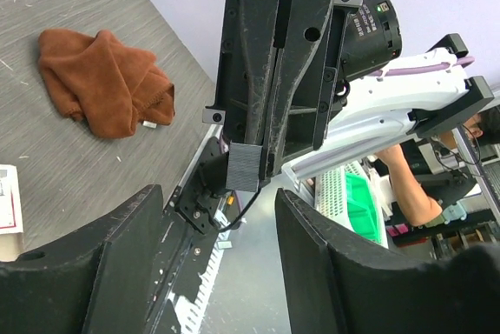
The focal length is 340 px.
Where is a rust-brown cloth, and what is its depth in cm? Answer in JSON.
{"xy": [103, 82], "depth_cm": 43.6}
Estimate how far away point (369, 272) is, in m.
0.05
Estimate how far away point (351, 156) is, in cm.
74.8
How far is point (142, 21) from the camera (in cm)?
63.9
